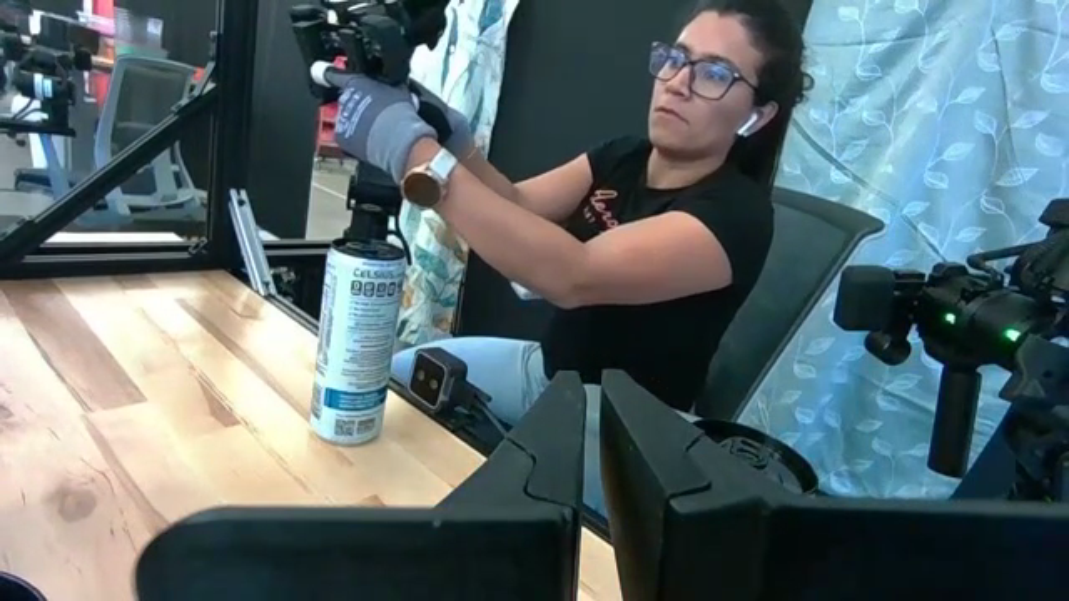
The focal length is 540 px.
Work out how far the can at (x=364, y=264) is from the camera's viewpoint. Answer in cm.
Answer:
It's roughly 39.3 cm from the lens.
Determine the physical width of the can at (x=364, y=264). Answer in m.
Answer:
It's about 0.055 m across.
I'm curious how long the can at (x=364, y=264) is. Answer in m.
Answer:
It's about 0.161 m long.
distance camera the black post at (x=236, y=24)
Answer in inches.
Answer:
24.6 in.
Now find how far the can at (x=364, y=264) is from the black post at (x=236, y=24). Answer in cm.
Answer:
It's about 44.1 cm.
